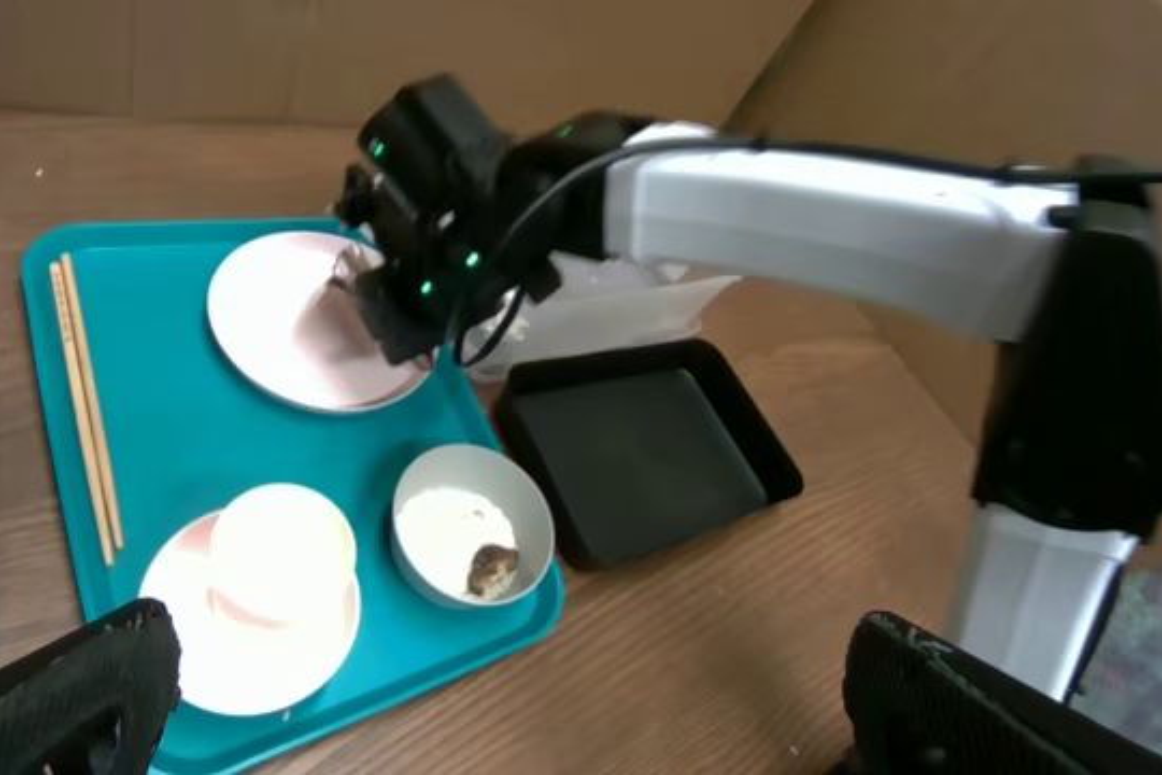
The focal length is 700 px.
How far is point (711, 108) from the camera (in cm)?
101.4
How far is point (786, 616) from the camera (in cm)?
61.5
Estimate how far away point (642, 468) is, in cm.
64.3
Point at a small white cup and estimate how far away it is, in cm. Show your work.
Pixel: (282, 547)
Endpoints: (209, 556), (353, 556)
Span in pixels = 353 - 209 = 144 px
Actual span ≈ 7.5 cm
Depth = focal length * actual span / span in pixels = 700 * 7.5 / 144 = 36.5 cm
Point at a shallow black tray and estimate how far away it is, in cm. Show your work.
Pixel: (653, 451)
Endpoints: (605, 352), (686, 540)
Span in pixels = sqrt((686 - 605)^2 + (540 - 352)^2) = 205 px
Actual span ≈ 18.9 cm
Depth = focal length * actual span / span in pixels = 700 * 18.9 / 205 = 64.5 cm
